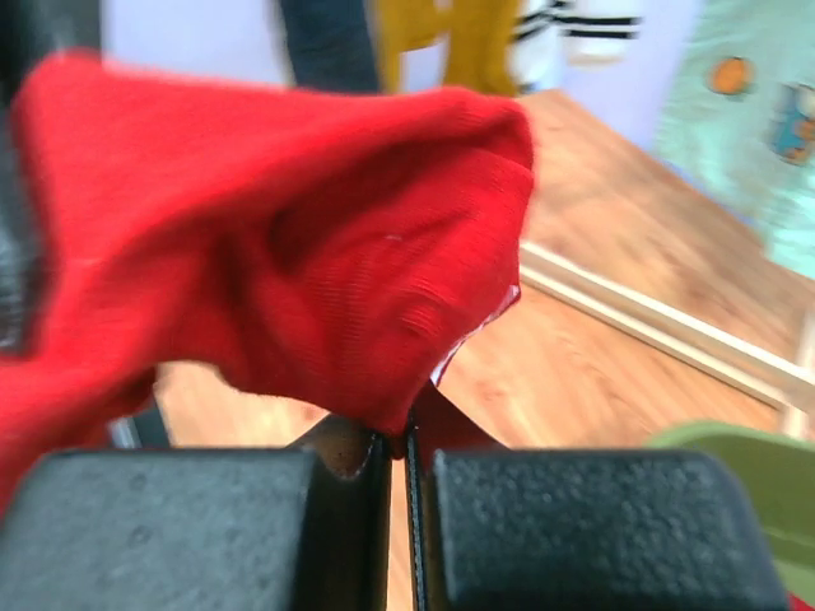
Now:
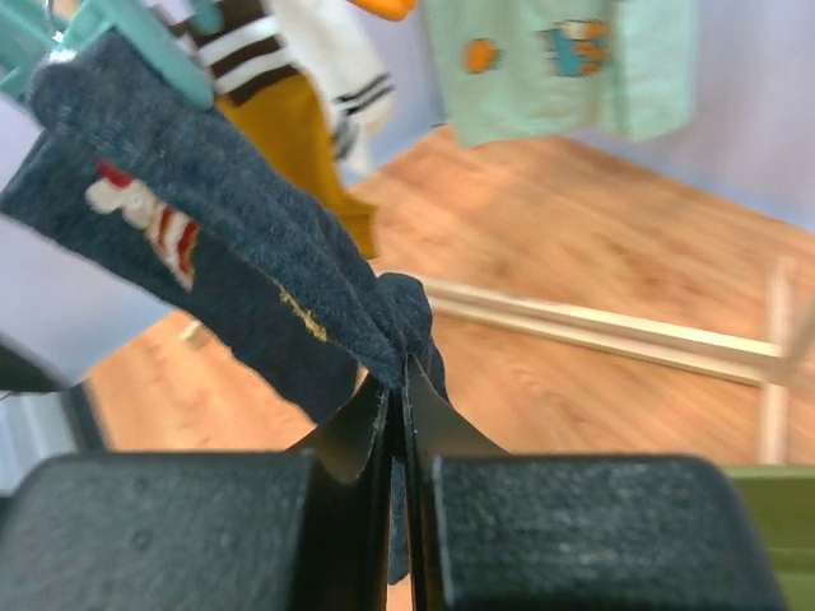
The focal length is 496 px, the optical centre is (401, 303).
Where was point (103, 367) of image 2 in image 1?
hidden
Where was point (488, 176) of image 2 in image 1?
[558, 157]
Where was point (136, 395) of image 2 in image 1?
hidden
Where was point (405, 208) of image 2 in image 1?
hidden
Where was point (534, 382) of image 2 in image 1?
[576, 352]
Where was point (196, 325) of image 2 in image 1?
hidden
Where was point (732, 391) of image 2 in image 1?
[754, 407]
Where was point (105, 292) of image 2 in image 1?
hidden
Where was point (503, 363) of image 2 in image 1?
[550, 328]
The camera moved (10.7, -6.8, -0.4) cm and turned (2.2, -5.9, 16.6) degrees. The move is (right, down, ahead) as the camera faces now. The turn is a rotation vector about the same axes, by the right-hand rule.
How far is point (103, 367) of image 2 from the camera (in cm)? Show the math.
Match in image 1: hidden, so can't triangulate
Estimated depth ≈ 63.1 cm
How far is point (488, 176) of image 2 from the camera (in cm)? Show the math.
Match in image 1: (558, 157)
Lens distortion: small
Corrected for the turn = (558, 157) rotated by (-2.2, 5.9, -16.6) degrees = (566, 126)
Shift in x = 566 − 488 = 78 px
Pixels from centre = 566 − 401 = 165 px
Depth = (focal length × move right − pixels from centre × move ahead) / shift = (496 × 10.7 − 165 × (-0.4)) / 78 = (5307.2 − (-66)) / 78 = 5373.2 / 78 = 68.9 cm
